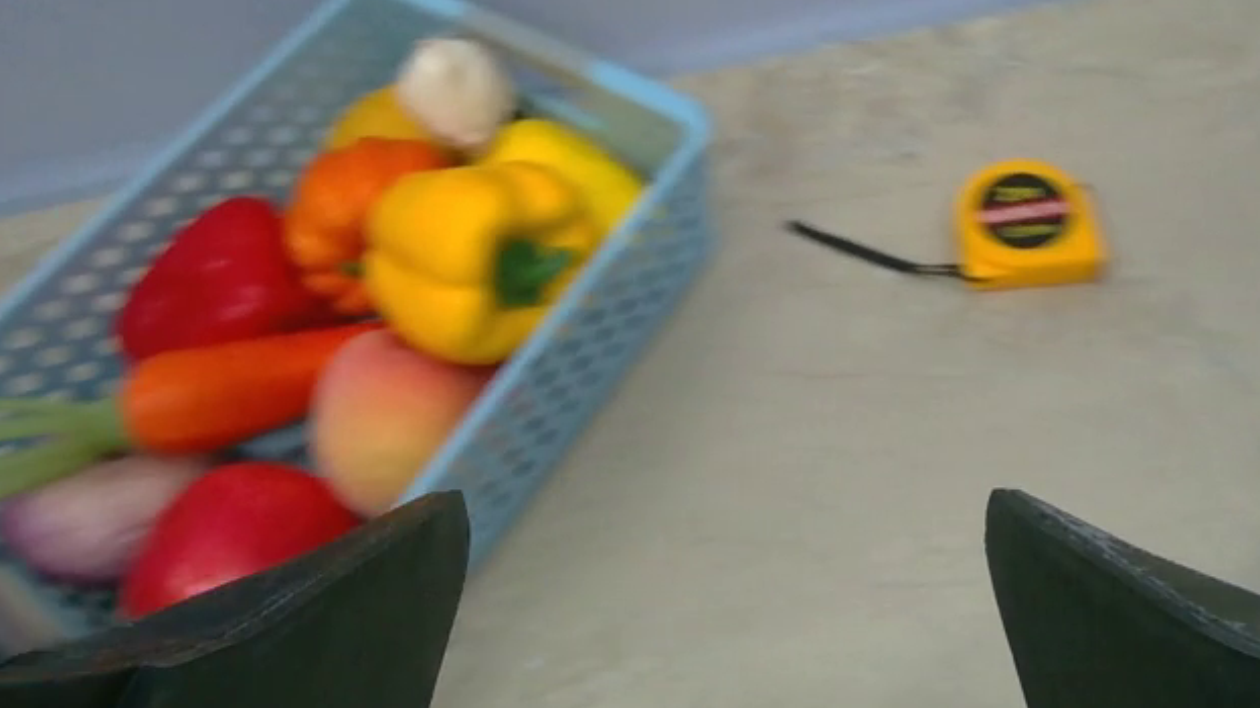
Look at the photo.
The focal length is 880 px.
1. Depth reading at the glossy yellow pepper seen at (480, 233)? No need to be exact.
29 cm
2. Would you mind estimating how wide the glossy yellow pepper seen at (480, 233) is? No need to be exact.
7 cm
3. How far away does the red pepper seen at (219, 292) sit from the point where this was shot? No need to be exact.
36 cm
